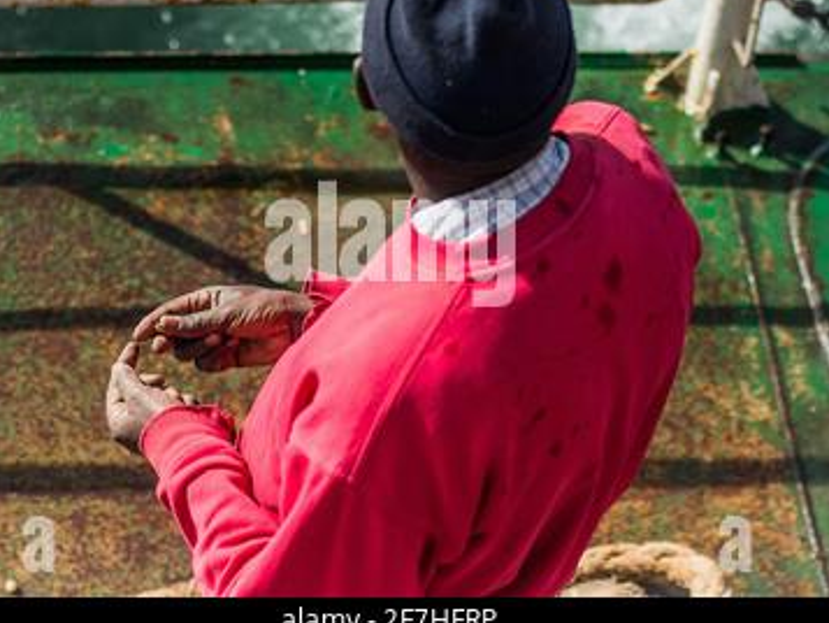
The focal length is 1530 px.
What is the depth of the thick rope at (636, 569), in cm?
312.3
